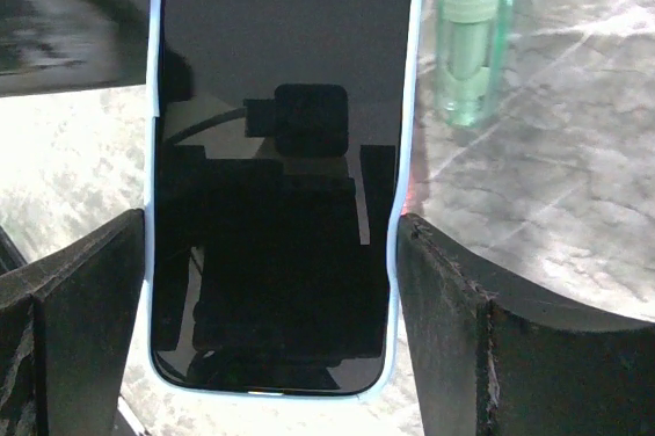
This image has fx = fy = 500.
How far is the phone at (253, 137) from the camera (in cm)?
13.8
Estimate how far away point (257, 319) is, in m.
0.143
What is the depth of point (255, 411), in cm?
27.9
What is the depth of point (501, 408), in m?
0.074
